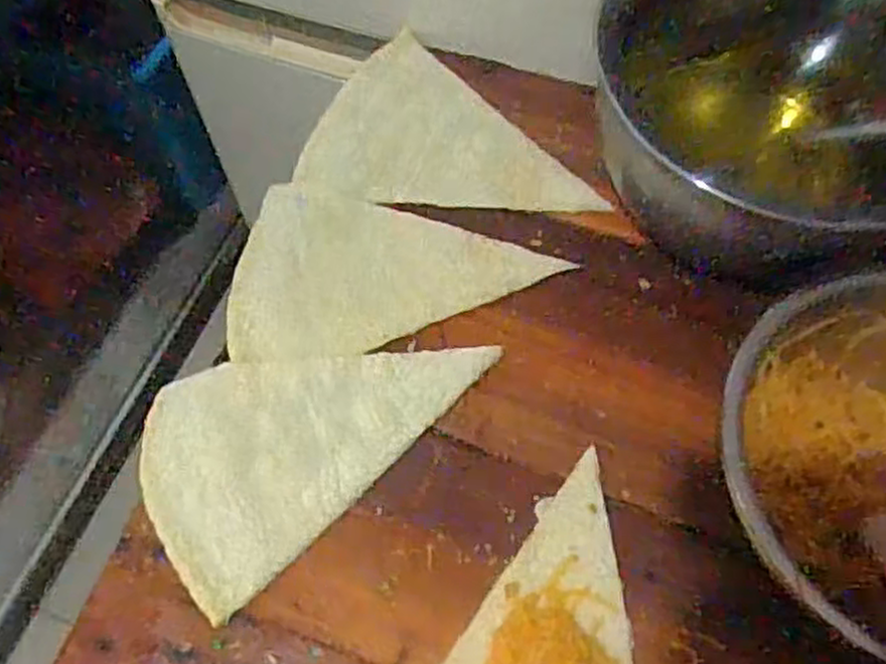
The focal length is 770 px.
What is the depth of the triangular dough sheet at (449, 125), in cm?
63.0
